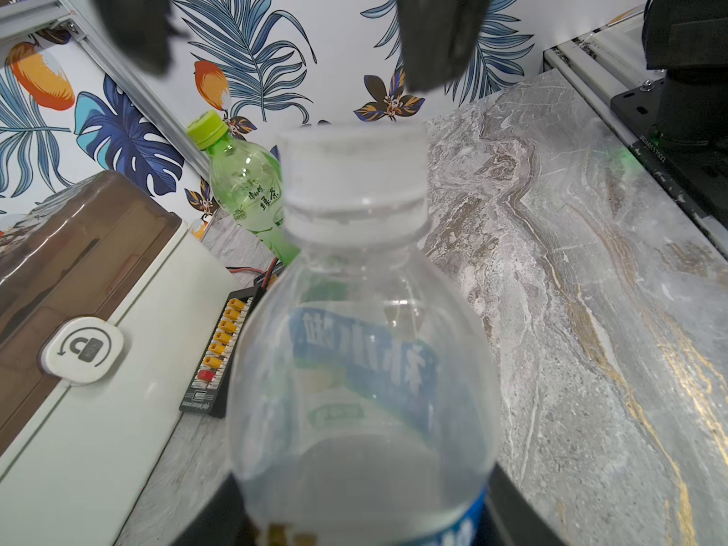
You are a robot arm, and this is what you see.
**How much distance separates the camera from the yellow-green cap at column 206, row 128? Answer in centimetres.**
About 24.6 centimetres

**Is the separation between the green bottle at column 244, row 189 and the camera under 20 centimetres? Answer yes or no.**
No

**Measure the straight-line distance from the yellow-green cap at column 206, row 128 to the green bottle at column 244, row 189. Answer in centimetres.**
About 5.2 centimetres

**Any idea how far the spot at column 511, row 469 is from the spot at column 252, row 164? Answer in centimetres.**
About 29.7 centimetres

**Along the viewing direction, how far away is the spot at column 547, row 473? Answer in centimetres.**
About 20.2 centimetres

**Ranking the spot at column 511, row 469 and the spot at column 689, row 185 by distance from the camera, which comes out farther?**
The spot at column 689, row 185

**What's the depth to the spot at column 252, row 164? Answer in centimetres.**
About 26.7 centimetres

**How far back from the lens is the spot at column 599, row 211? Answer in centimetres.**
About 29.2 centimetres

